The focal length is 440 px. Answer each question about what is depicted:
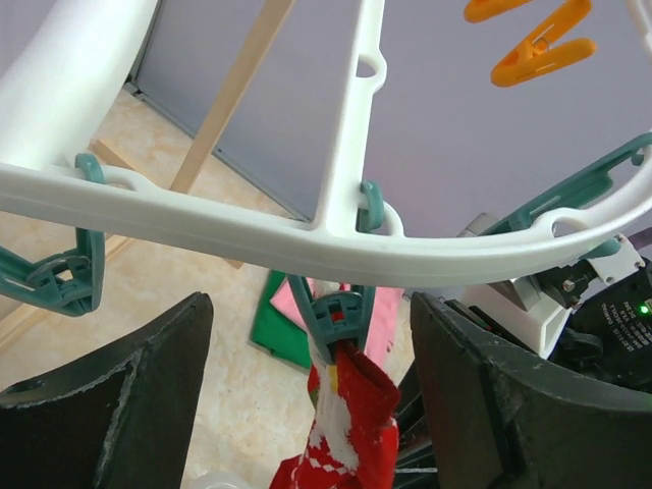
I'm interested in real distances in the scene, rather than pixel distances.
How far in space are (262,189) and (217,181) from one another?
0.095 m

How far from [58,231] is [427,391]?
540mm

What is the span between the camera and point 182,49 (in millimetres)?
734

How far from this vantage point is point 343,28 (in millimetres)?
644

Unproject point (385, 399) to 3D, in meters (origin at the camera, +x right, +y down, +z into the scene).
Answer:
(0.019, 0.050, 0.142)

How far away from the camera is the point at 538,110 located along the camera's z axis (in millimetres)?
635

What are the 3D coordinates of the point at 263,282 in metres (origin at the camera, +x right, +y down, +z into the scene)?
(-0.096, 0.058, 0.664)

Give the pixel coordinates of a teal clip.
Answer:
[333,310]

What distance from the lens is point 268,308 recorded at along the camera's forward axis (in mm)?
622

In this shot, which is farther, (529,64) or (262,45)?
(262,45)

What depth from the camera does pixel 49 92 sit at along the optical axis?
117 millimetres

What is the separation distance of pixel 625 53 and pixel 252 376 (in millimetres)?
629

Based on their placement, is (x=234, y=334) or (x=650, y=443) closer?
(x=650, y=443)

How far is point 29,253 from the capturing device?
49.2 centimetres

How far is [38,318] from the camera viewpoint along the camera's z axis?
1.494ft

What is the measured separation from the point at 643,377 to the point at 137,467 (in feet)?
0.861

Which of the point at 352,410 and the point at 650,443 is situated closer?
the point at 650,443

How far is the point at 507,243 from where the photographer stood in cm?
12.3
